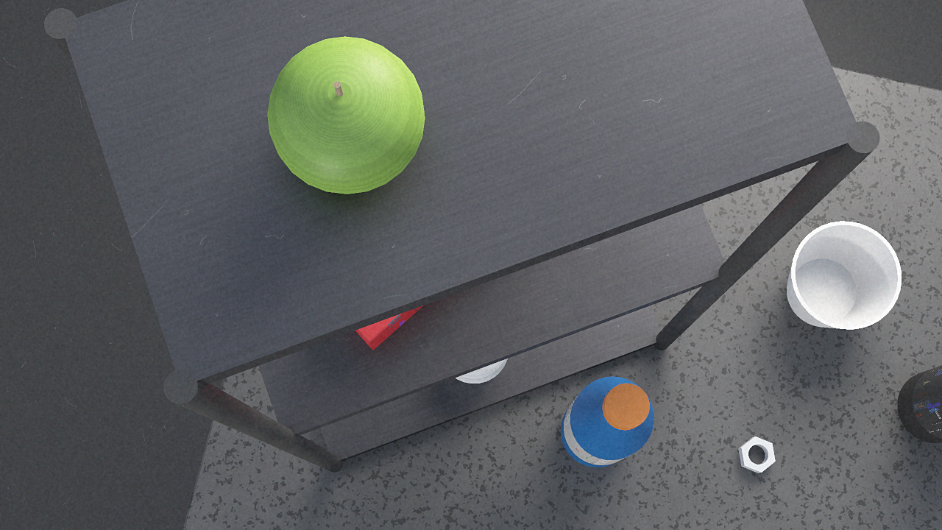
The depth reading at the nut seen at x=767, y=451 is 112.5 centimetres.
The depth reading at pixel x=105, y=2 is 202.9 centimetres.
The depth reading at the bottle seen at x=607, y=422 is 93.3 centimetres.
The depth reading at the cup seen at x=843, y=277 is 116.0 centimetres.
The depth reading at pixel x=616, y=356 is 113.5 centimetres.
